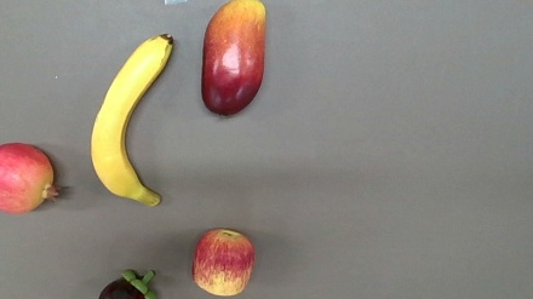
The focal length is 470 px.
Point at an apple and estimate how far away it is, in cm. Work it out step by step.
Pixel: (223, 262)
Opposite edges: (218, 295), (229, 229)
Span in the image = √((229 − 218)² + (295 − 229)²) = 67 px
Physical span ≈ 7.3 cm
Distance from the camera = focal length × physical span / span in the image = 470 × 7.3 / 67 = 51.2 cm
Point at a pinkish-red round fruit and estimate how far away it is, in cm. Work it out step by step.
Pixel: (16, 174)
Opposite edges: (0, 145), (30, 209)
Span in the image = √((30 − 0)² + (209 − 145)²) = 71 px
Physical span ≈ 7.5 cm
Distance from the camera = focal length × physical span / span in the image = 470 × 7.5 / 71 = 49.6 cm
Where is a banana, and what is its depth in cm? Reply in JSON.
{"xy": [144, 64], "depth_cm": 48.7}
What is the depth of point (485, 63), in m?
0.505
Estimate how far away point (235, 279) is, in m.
0.510
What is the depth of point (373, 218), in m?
0.549
